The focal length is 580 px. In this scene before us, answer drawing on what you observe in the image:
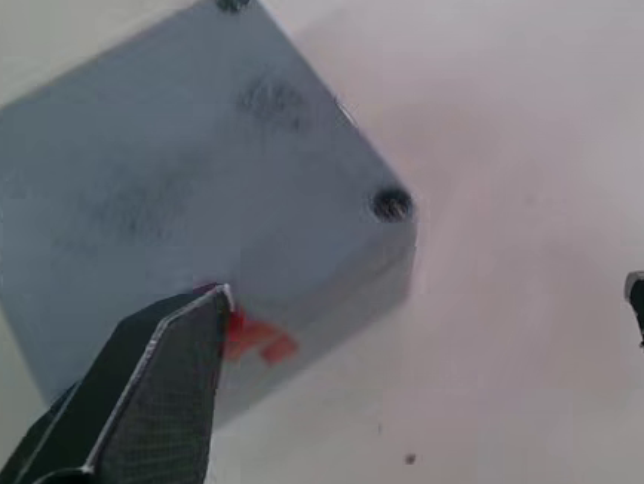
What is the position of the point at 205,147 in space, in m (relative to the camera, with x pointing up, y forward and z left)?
(0.019, 0.124, 0.024)

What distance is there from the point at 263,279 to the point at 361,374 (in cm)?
5.2

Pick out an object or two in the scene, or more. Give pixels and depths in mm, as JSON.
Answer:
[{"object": "lid", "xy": [161, 220], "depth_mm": 118}]

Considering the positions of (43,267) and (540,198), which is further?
(540,198)

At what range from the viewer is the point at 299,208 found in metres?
0.117

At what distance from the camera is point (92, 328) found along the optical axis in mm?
109

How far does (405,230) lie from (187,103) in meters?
0.054

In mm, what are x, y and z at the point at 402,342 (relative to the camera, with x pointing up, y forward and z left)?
(-27, 152, -22)

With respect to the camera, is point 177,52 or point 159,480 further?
point 177,52

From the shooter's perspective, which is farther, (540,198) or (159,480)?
(540,198)

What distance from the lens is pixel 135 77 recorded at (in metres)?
0.133

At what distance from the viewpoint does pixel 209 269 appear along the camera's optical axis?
4.44 inches

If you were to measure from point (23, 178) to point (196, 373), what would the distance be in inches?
2.54

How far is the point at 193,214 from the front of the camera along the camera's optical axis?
0.386 ft

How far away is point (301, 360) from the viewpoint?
141mm

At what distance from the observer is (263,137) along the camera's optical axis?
124mm

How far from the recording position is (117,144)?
0.414 ft

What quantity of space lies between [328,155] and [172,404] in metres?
0.063
